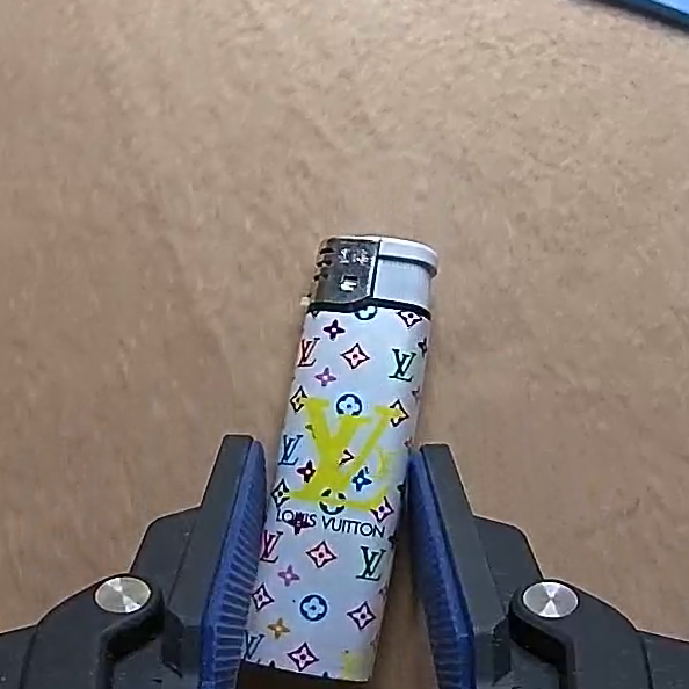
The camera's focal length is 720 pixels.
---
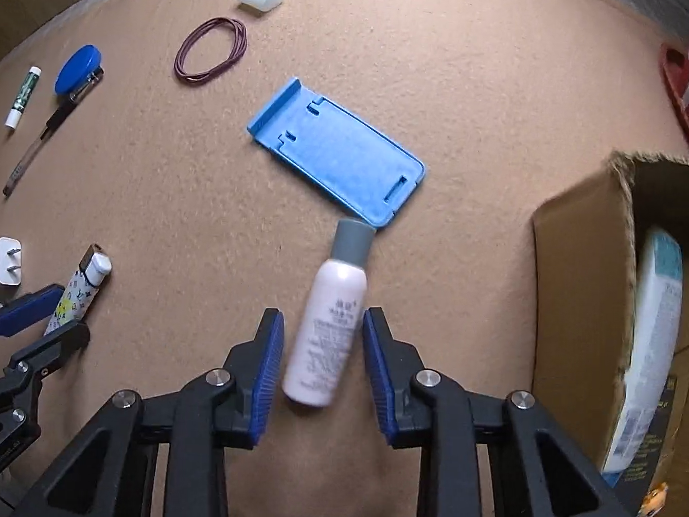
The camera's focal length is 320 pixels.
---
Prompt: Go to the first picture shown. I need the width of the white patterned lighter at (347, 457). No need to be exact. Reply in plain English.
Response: 1 in

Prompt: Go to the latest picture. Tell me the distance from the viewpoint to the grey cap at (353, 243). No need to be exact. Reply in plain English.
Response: Its depth is about 5 in.

